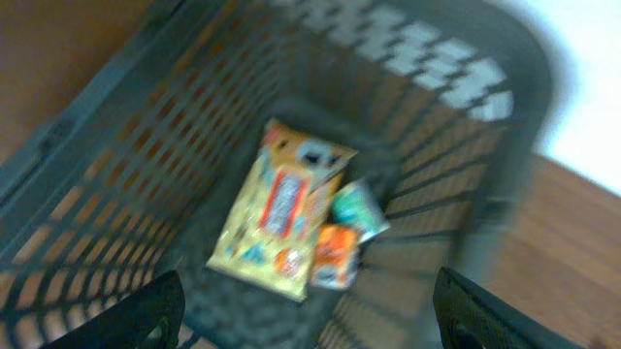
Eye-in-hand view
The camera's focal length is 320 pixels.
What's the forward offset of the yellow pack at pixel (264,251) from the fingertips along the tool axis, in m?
0.254m
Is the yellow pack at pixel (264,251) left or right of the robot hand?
Left
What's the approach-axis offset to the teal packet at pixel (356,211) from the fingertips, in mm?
277mm
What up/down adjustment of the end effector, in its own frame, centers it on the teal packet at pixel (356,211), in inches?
6.0in down
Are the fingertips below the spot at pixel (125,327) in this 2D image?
No
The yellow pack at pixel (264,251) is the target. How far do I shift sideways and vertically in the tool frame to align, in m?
0.060m to the left, 0.198m down
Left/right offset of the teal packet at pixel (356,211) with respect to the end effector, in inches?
2.3in to the right
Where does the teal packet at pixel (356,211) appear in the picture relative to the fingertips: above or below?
Above
